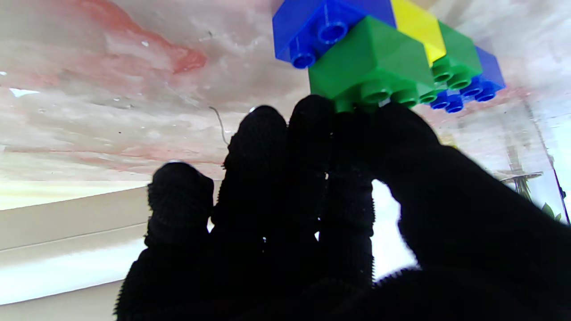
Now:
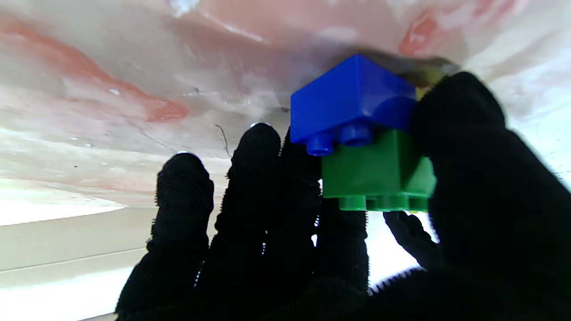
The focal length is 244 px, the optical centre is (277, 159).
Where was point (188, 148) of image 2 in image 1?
[210, 103]
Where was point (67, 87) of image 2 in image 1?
[109, 43]
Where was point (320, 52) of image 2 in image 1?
out of view
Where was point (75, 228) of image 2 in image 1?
[124, 201]
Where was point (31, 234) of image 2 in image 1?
[90, 206]
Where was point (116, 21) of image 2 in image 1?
out of view
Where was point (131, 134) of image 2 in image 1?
[162, 91]
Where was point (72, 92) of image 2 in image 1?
[112, 48]
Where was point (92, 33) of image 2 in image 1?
out of view
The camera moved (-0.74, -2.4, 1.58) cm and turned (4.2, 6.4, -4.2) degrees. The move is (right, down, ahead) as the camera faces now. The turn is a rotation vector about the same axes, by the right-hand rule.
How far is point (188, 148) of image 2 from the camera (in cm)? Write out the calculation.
In image 1: (210, 103)
Lens distortion: small
Corrected for the turn = (210, 103) rotated by (-4.2, -6.4, 4.2) degrees = (185, 114)
Disparity in y = 114 - 148 = -34 px
Pixels from centre = 114 - 159 = -45 px
Depth = (focal length * move down - pixels from centre * move ahead) / disparity = (244 * (-2.4) - (-45) * 1.58) / (-34) = (-585.6 - (-71.1)) / (-34) = -514.5 / (-34) = 15.1 cm
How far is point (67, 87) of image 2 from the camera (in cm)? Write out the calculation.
In image 1: (109, 43)
Lens distortion: small
Corrected for the turn = (109, 43) rotated by (-4.2, -6.4, 4.2) degrees = (81, 42)
Disparity in y = 42 - 87 = -45 px
Pixels from centre = 42 - 159 = -117 px
Depth = (focal length * move down - pixels from centre * move ahead) / disparity = (244 * (-2.4) - (-117) * 1.58) / (-45) = (-585.6 - (-184.86)) / (-45) = -400.74 / (-45) = 8.9 cm
